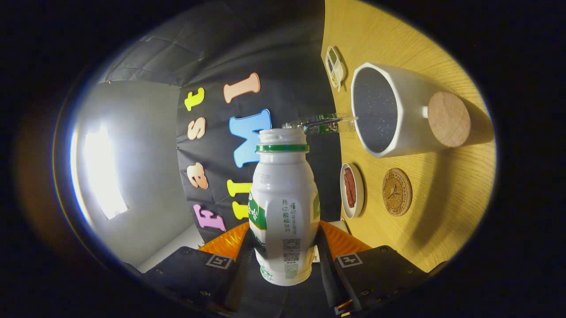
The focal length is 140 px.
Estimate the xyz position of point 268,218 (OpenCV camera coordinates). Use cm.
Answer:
(-1.3, 4.2, 9.0)

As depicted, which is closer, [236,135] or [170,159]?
[236,135]

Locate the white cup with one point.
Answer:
(398, 114)

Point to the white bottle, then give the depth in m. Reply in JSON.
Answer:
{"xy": [283, 207], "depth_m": 0.090}

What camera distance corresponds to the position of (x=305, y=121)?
1.309ft

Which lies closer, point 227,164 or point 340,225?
point 340,225

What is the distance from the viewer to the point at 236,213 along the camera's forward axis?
931mm

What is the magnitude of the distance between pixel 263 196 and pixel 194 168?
1.141 metres

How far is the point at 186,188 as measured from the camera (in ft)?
3.412

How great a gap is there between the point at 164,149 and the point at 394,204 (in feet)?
6.087

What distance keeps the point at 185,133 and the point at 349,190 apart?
1.220m

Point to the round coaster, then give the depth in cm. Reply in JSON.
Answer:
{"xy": [397, 191], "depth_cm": 18.1}

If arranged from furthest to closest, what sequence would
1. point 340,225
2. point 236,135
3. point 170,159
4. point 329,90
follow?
point 170,159, point 236,135, point 329,90, point 340,225

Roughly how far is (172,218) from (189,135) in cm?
131.8

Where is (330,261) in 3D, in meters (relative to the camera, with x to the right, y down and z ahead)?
(0.026, 0.067, 0.065)

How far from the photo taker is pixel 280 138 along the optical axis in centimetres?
9.6

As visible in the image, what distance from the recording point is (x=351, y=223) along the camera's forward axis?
405 mm

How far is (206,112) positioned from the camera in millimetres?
871

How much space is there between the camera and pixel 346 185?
425 mm

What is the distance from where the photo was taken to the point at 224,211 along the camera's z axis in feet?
3.139
